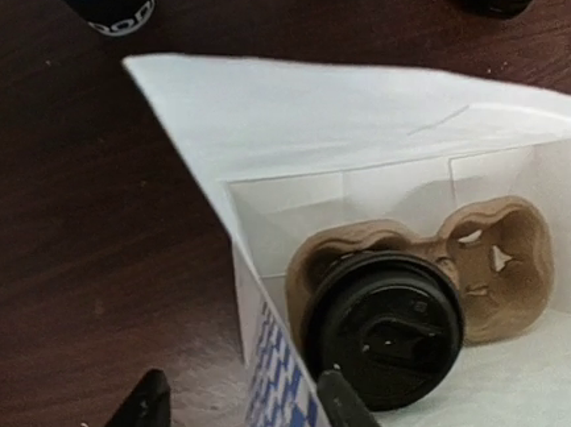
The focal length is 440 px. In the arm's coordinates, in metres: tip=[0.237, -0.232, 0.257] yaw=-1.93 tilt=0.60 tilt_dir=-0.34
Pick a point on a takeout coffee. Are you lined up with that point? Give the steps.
Takeout coffee: pixel (383, 327)
Where the gripper would land if it went straight down: (245, 287)
Gap right in the picture ≈ 0.068 m
Gap up in the picture ≈ -0.009 m
Picture right, in the arm's axes = (cos(yaw), sin(yaw)) = (cos(-1.93), sin(-1.93)) = (-0.352, -0.936)
Picture up, in the arm's axes = (-sin(yaw), cos(yaw)) = (0.936, -0.352)
Move = gap right × picture right + gap up × picture up = 0.068 × (-0.352, -0.936) + (-0.009) × (0.936, -0.352) = (-0.032, -0.060) m
Target = tip + move = (0.237, -0.232) + (-0.032, -0.060) = (0.205, -0.292) m
Distance to move = √((-0.032)² + (-0.060)²) = 0.068 m
Lined up (within 0.02 m)? 0.068 ≥ 0.02, so no
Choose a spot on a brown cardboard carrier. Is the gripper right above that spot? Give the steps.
Brown cardboard carrier: pixel (497, 255)
Where the gripper would land if it went straight down: (245, 287)
Gap right in the picture ≈ 0.212 m
Gap up in the picture ≈ 0.018 m
Picture right, in the arm's axes = (cos(yaw), sin(yaw)) = (cos(-1.93), sin(-1.93)) = (-0.352, -0.936)
Picture up, in the arm's axes = (-sin(yaw), cos(yaw)) = (0.936, -0.352)
Move = gap right × picture right + gap up × picture up = 0.212 × (-0.352, -0.936) + 0.018 × (0.936, -0.352) = (-0.058, -0.205) m
Target = tip + move = (0.237, -0.232) + (-0.058, -0.205) = (0.179, -0.437) m
Distance to move = √((-0.058)² + (-0.205)²) = 0.213 m
Lined up (within 0.02 m)? 0.213 ≥ 0.02, so no
